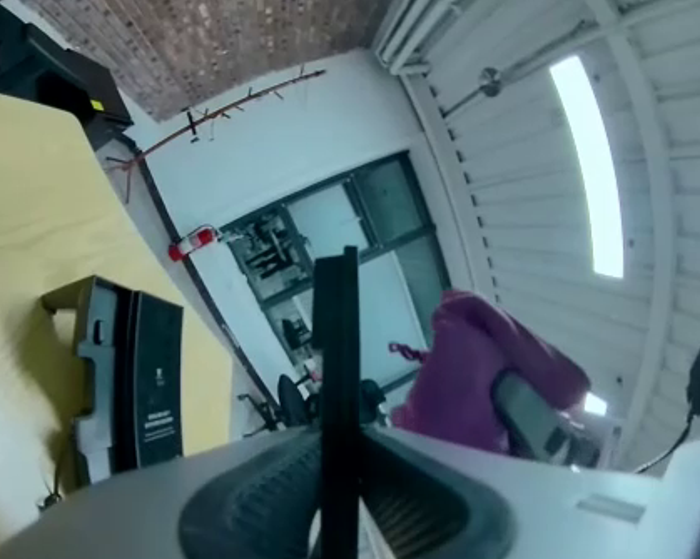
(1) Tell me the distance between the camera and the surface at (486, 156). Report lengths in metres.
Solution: 2.06 m.
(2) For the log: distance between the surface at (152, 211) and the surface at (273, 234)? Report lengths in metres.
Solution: 1.15 m.
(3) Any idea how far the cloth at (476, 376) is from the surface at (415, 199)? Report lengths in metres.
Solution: 2.94 m.
